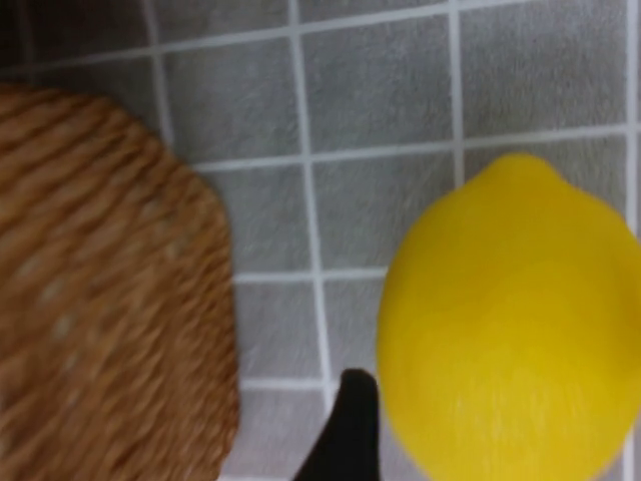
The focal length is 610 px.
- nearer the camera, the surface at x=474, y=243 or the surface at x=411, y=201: the surface at x=474, y=243
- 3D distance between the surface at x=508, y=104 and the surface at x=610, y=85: 3 cm
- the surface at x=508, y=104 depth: 20 cm
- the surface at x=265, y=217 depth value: 23 cm
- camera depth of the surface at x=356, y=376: 11 cm
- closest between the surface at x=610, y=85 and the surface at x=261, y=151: the surface at x=610, y=85
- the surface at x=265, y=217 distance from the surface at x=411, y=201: 5 cm
